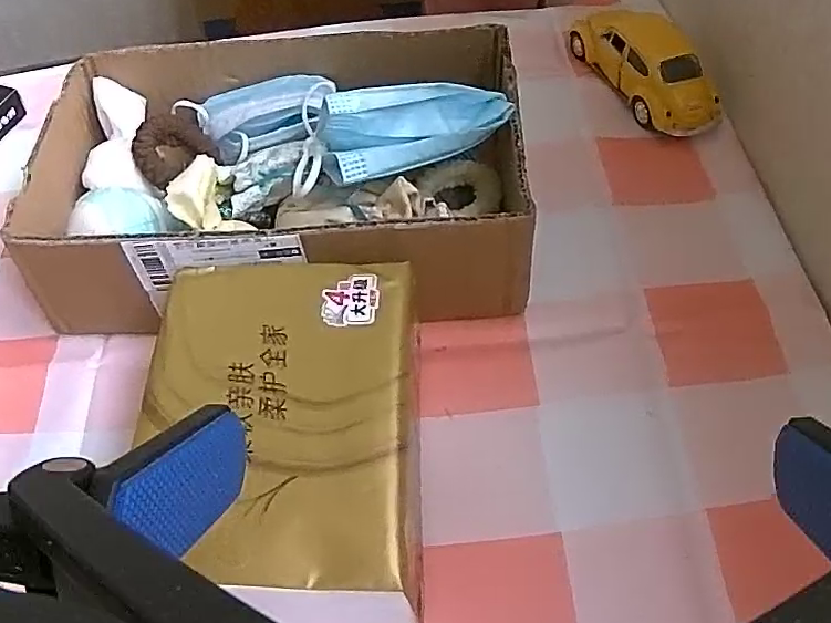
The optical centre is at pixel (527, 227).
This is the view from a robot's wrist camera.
Prompt: Write the position of the brown fuzzy hair scrunchie relative to the camera as x, y, z, in cm, using the axes x right, y down, z forward.
Response: [-16.9, -3.8, 37.4]

Prompt: Relative to the camera, what is the 3D location of the yellow toy car? Give three values in cm along the axes x right, y down, z forward.
Response: [7.5, -9.4, 45.1]

